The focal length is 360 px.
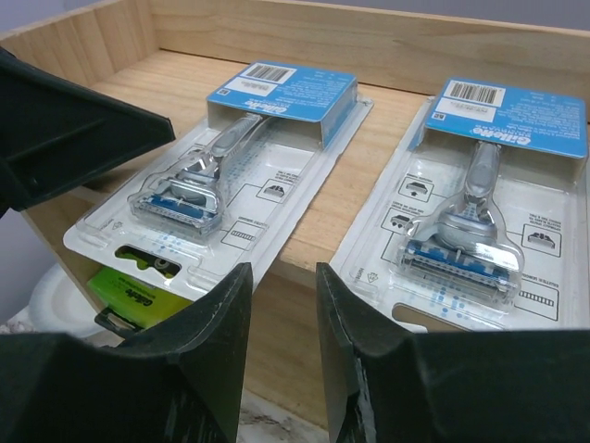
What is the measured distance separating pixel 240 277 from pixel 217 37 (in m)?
0.272

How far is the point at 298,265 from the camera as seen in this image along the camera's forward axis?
0.164 m

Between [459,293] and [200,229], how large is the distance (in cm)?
11.7

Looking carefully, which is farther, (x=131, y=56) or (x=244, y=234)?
(x=131, y=56)

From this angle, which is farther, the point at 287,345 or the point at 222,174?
the point at 287,345

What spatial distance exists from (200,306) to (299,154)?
14.3 centimetres

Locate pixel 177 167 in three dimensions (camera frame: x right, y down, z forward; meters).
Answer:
(-0.066, -0.030, 0.204)

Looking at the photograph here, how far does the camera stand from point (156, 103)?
0.916ft

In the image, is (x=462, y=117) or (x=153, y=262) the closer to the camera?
(x=153, y=262)

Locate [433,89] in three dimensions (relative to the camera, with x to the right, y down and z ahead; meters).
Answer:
(0.102, -0.098, 0.267)

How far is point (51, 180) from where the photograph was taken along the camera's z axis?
0.602 feet

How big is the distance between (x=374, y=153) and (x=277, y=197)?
0.071 metres

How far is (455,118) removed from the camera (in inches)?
8.16

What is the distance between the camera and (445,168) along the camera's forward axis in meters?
0.203

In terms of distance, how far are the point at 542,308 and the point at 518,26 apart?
0.607ft

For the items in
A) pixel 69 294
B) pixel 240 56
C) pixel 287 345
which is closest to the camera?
pixel 240 56

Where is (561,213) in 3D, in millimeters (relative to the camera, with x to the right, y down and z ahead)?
(132, -4, 176)

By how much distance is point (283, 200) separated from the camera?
19.5cm

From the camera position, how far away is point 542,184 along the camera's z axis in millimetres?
190

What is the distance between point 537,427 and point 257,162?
20.2 cm

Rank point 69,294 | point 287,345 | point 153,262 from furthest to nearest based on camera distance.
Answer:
point 69,294 → point 287,345 → point 153,262

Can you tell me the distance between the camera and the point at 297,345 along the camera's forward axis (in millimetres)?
362

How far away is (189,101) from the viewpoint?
28.0 cm
